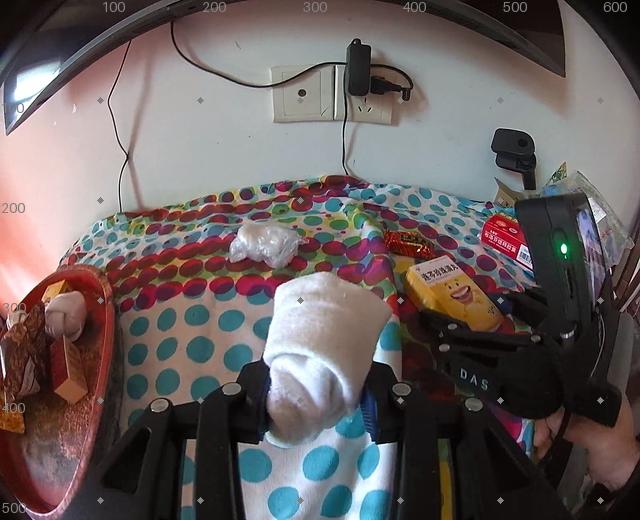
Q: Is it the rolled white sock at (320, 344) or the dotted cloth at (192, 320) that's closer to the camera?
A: rolled white sock
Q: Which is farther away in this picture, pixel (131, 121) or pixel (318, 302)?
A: pixel (131, 121)
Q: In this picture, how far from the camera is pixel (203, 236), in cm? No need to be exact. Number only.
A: 29
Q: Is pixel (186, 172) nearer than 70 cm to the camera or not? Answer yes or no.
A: yes
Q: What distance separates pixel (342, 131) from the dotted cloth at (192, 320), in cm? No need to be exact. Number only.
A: 31
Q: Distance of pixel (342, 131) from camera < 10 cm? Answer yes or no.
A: no
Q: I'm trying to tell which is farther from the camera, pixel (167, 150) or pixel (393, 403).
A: pixel (167, 150)
